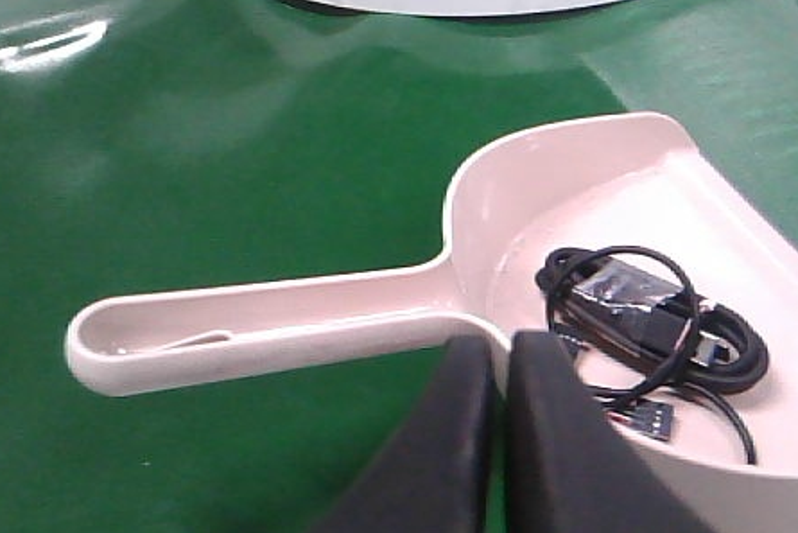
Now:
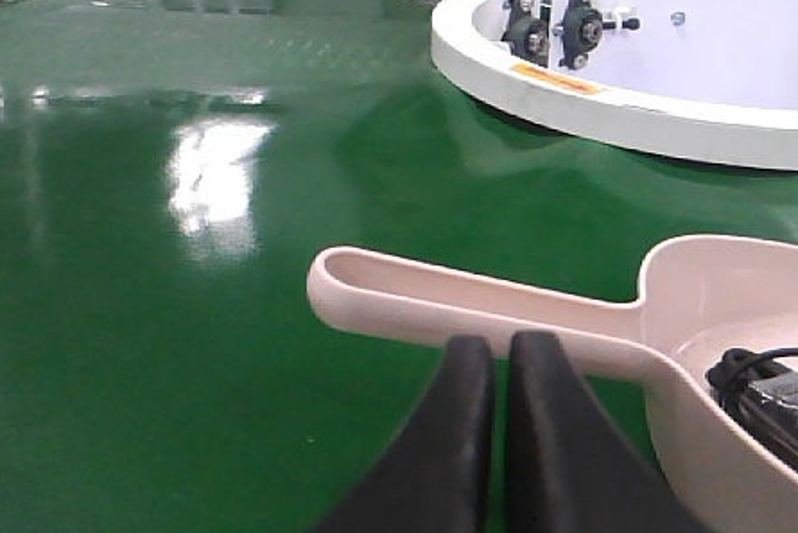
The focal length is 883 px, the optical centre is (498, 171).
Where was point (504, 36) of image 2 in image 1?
out of view
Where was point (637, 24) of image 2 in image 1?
out of view
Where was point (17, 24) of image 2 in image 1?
out of view
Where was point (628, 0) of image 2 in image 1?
out of view
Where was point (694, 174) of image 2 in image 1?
[504, 30]
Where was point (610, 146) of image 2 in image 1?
[413, 16]
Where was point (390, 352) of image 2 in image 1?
hidden
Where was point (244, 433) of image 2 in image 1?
[72, 476]
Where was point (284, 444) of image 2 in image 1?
[117, 477]
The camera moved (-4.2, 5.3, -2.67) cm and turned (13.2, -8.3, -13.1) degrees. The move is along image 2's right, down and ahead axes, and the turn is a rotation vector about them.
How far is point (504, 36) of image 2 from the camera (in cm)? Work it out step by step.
In image 1: out of view, so can't triangulate
Estimated depth ≈ 98.9 cm
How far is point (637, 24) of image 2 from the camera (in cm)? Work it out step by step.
In image 1: out of view, so can't triangulate
Estimated depth ≈ 113.9 cm
